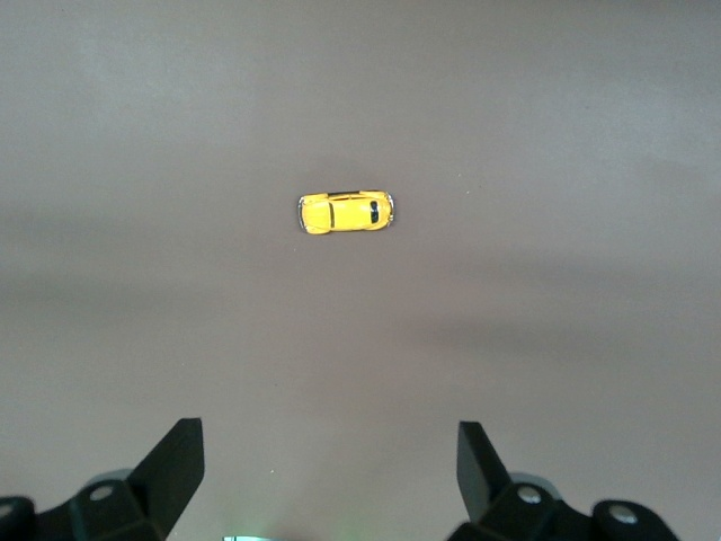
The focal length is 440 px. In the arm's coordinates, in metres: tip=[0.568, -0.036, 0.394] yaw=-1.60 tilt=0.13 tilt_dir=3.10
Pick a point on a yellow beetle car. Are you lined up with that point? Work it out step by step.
Yellow beetle car: pixel (339, 211)
Spot straight below the gripper: (351, 244)
Offset right in the image ≈ -0.011 m
Offset up in the image ≈ 0.046 m
Image right, in the arm's axes = (cos(yaw), sin(yaw)) = (cos(-1.60), sin(-1.60)) = (-0.029, -1.000)
Image up, in the arm's axes = (-sin(yaw), cos(yaw)) = (1.000, -0.029)
Move = offset right * image right + offset up * image up = -0.011 * (-0.029, -1.000) + 0.046 * (1.000, -0.029) = (0.046, 0.010) m
New position = tip + move = (0.568, -0.036) + (0.046, 0.010) = (0.614, -0.026) m
Length of the move = sqrt(0.046^2 + 0.010^2) = 0.047 m
Lined up (within 0.02 m)? 0.047 >= 0.02, so no
